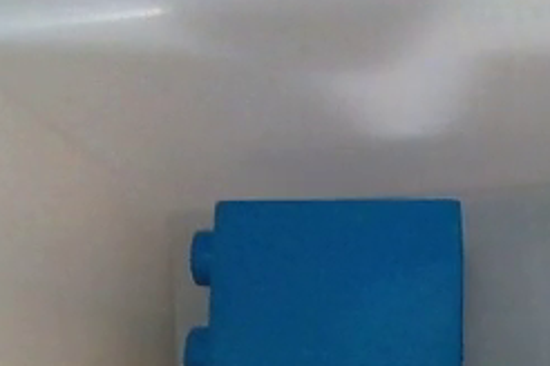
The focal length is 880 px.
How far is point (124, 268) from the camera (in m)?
0.140
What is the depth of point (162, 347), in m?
0.156
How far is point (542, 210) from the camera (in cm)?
16.3
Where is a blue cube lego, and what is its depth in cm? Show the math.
Location: (334, 313)
Edge pixels: (211, 304), (461, 304)
Apparent span = 461 - 211 = 250 px
Physical span: about 3.8 cm
Depth = focal length * physical span / apparent span = 880 * 3.8 / 250 = 13.4 cm
